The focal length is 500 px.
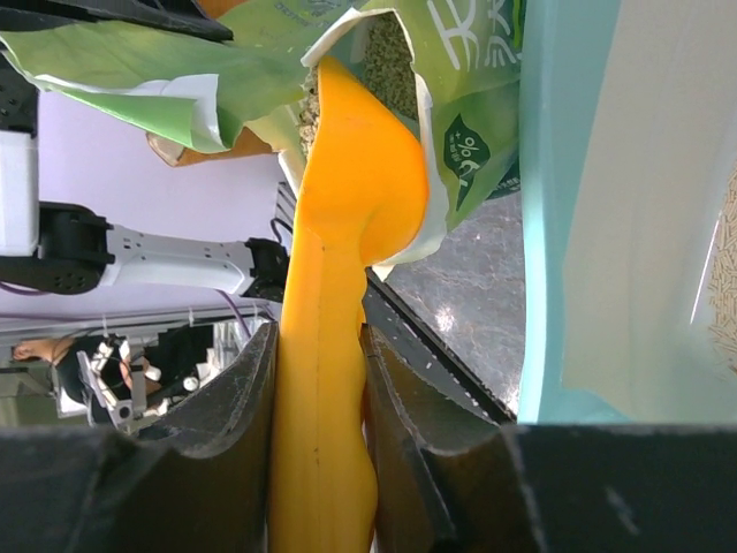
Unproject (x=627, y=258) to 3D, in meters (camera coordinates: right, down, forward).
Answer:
(0.147, -0.010, 0.294)

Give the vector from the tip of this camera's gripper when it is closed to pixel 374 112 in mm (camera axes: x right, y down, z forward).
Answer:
(16, -78, 33)

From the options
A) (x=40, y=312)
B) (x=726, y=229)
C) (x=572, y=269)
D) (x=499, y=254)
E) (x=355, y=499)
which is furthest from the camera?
(x=40, y=312)

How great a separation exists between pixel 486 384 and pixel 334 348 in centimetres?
39.1

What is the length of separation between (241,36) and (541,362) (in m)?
0.229

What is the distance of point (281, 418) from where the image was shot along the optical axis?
0.344 feet

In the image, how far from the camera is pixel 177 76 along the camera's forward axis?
0.205 m

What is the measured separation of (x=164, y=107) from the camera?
0.636 feet

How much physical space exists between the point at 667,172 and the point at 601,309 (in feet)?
0.271

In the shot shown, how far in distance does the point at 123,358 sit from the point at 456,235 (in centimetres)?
80.8

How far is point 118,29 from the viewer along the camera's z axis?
241 mm

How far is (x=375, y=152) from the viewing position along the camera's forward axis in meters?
0.170

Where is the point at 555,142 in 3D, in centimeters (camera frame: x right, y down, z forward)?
(7.8, -5.7, 21.6)

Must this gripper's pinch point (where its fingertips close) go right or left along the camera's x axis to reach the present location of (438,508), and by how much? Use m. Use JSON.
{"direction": "right", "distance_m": 0.022}

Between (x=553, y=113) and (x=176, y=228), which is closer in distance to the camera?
(x=553, y=113)

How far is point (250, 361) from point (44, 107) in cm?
88.2

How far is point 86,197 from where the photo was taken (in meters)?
0.864

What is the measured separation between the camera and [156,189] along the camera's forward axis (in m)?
0.912

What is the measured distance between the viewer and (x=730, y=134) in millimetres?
279

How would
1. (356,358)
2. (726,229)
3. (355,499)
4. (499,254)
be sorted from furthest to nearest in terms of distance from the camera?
(499,254) > (726,229) > (356,358) > (355,499)

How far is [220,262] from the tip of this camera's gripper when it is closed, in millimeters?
546

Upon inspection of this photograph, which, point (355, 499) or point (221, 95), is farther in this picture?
point (221, 95)

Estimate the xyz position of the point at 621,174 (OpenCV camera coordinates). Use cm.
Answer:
(13.4, -5.4, 27.4)

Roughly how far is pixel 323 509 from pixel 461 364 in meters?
0.439

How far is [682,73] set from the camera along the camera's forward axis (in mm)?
268

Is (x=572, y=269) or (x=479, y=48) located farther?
(x=572, y=269)

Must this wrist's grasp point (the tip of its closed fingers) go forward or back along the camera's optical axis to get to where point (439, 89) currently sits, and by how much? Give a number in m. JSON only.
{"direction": "forward", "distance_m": 0.056}
